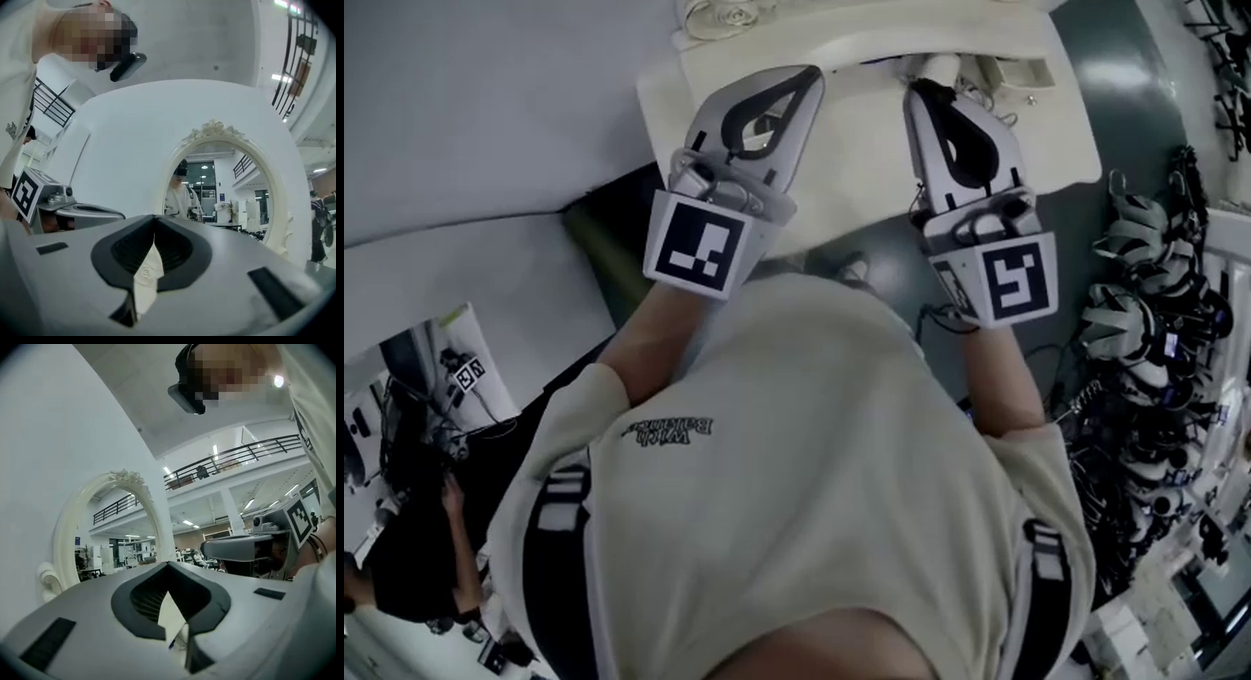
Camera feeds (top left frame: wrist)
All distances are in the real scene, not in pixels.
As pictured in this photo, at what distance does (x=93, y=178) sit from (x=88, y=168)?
145mm

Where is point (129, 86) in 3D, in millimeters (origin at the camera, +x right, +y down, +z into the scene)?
(-536, -1194, 1128)

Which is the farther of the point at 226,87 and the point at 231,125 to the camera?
the point at 226,87

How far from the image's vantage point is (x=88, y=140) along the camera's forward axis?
2.847 ft

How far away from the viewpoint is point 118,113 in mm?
860

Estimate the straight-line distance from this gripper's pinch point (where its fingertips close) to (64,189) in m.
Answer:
0.163

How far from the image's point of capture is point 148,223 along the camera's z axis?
0.306ft

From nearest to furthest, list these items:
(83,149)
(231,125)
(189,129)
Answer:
(231,125) → (189,129) → (83,149)

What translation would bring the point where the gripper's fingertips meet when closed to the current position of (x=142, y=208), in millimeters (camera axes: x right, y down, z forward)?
(-94, 143, 336)

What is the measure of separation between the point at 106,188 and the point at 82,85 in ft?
15.975

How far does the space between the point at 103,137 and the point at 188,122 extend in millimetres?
735

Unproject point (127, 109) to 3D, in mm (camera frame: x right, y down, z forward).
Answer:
(-380, -569, 826)

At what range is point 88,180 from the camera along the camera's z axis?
627 millimetres

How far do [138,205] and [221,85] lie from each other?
1.021m

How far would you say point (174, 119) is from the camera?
58.4cm

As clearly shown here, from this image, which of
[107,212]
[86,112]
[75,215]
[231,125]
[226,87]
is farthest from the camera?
[86,112]

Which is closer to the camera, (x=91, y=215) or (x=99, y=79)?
(x=91, y=215)

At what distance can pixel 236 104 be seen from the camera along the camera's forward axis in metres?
0.498

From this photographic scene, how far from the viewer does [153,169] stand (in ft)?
1.637

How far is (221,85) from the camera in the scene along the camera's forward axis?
0.617 metres

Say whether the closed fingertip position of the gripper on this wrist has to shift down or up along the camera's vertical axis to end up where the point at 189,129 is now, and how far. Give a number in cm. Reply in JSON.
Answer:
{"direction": "up", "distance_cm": 25.6}

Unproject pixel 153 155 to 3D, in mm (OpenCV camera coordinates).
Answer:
(-80, -70, 532)

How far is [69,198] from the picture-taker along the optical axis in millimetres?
127

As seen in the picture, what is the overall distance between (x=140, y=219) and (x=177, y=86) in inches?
40.33

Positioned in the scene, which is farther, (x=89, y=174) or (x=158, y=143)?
(x=89, y=174)

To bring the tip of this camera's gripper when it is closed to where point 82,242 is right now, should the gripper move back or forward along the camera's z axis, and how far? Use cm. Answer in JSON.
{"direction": "back", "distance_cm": 7.1}

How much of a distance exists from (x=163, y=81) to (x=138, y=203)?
46.92 inches
